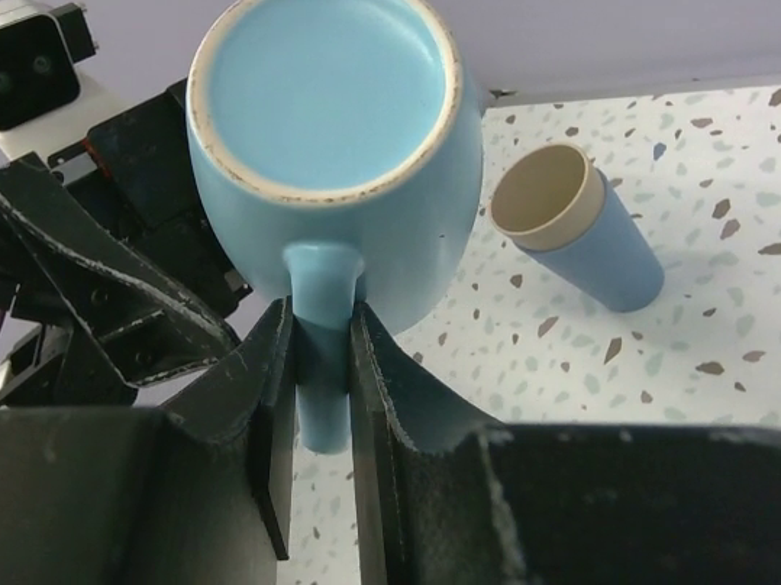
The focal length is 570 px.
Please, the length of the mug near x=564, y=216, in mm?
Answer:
Probably 168 mm.
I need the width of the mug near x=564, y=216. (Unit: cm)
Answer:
I'd say 7.4 cm.
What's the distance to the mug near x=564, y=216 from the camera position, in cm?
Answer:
Close to 41.0 cm.
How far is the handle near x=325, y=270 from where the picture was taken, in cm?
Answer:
I'd estimate 11.8 cm.
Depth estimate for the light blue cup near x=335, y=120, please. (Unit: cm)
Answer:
Around 11.4 cm.
